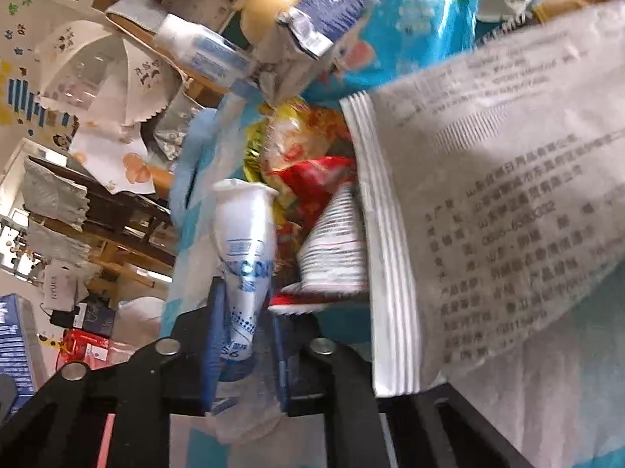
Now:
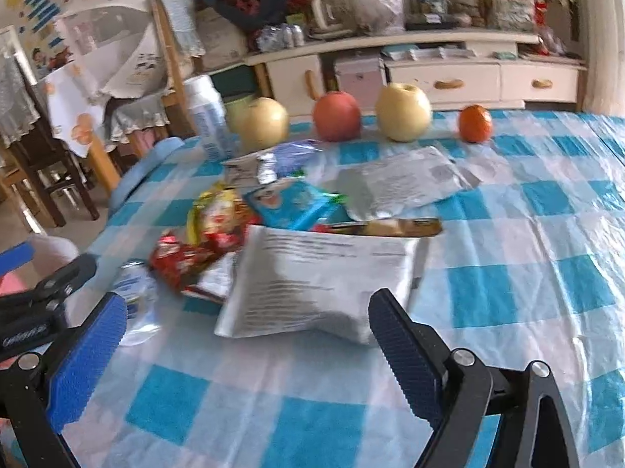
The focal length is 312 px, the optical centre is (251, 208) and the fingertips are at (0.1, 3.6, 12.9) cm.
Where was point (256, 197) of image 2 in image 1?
[327, 73]
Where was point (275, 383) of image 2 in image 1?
[555, 447]
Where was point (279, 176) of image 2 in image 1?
[335, 37]
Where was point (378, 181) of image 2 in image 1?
out of view
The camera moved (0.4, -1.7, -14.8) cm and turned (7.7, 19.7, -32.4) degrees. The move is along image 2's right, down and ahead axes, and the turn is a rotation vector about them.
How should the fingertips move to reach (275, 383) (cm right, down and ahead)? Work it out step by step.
Same point in image 1: (555, 447)
Lens distortion: too large to triangulate
Depth ≈ 18.6 cm
Right of the camera ≈ 1.6 cm
Down from the camera ≈ 11.8 cm
From the fingertips = (right, down, depth) - fingertips = (1.6, 11.8, 18.6) - (0.1, 3.6, 12.9) = (1.5, 8.2, 5.7) cm
Between the fingers? no
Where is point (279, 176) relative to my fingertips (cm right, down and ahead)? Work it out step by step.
Same point in image 1: (335, 37)
Lens distortion: too large to triangulate
Depth ≈ 32.6 cm
Right of the camera = (x - centre x) × depth / focal length = (279 - 251) × 32.6 / 312 = 2.9 cm
Down from the camera = (y - centre y) × depth / focal length = (176 - 208) × 32.6 / 312 = -3.3 cm
From the fingertips = (right, down, depth) - fingertips = (2.9, -3.3, 32.6) - (0.1, 3.6, 12.9) = (2.8, -6.9, 19.7) cm
Between the fingers? no
